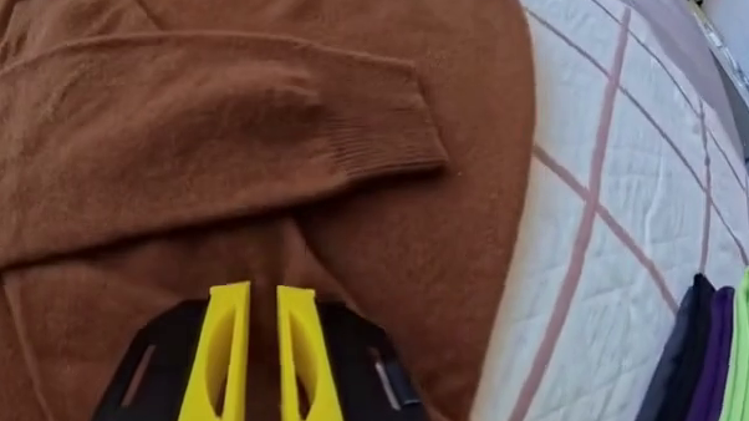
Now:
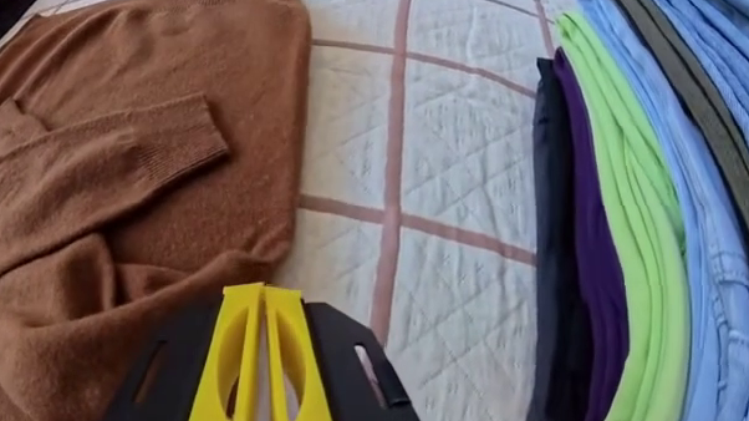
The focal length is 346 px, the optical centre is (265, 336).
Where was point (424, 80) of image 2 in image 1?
[603, 259]
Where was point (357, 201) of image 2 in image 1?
out of view
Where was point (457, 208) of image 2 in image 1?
out of view
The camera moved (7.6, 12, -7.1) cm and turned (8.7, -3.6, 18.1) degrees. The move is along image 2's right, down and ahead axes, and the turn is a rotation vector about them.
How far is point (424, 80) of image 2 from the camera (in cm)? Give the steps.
In image 1: (603, 259)
Lens distortion: too large to triangulate
Depth: about 22.9 cm
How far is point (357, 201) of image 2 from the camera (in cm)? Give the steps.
In image 1: out of view, so can't triangulate
Depth: about 21.9 cm
